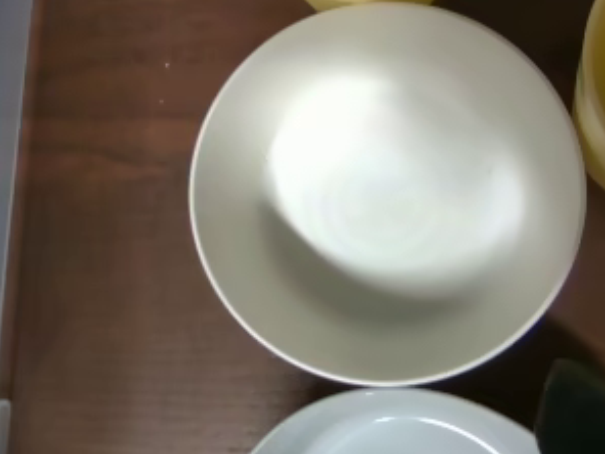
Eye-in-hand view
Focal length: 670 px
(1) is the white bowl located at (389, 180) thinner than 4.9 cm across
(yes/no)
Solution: No
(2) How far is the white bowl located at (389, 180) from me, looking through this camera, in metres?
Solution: 0.245 m
